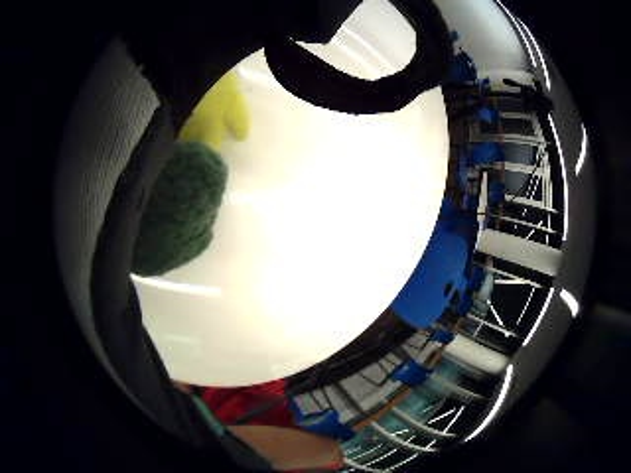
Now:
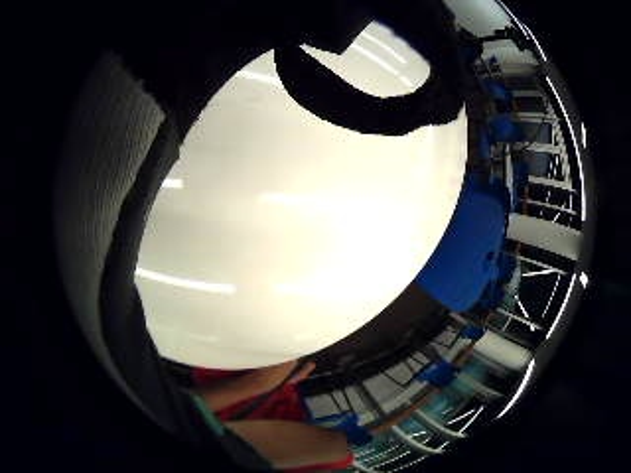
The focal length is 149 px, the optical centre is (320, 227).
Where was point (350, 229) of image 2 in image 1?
[337, 309]
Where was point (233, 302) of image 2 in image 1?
[266, 355]
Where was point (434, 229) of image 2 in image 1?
[397, 286]
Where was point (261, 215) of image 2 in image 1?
[287, 316]
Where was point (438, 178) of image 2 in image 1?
[406, 255]
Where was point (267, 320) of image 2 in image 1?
[284, 359]
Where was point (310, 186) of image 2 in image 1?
[317, 296]
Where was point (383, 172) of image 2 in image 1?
[363, 273]
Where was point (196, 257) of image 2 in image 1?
[245, 341]
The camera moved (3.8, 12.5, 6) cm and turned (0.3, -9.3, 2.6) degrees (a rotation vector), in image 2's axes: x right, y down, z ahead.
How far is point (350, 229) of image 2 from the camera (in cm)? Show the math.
Match in image 1: (337, 309)
Lens distortion: too large to triangulate
Depth by eye ≈ 14.5 cm
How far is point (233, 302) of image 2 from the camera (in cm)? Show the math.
Match in image 1: (266, 355)
Lens distortion: too large to triangulate
Depth by eye ≈ 11.7 cm
